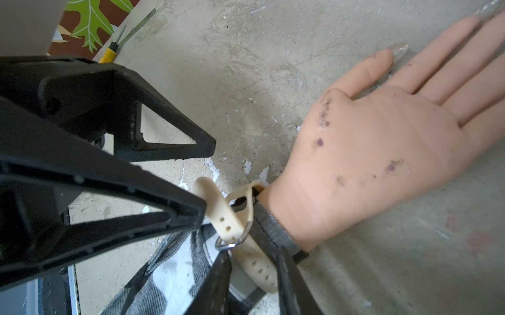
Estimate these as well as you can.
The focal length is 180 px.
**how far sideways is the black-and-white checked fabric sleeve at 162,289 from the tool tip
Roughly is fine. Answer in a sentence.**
Laterally, the black-and-white checked fabric sleeve at 162,289 lies away from the gripper tips by 5 centimetres to the left.

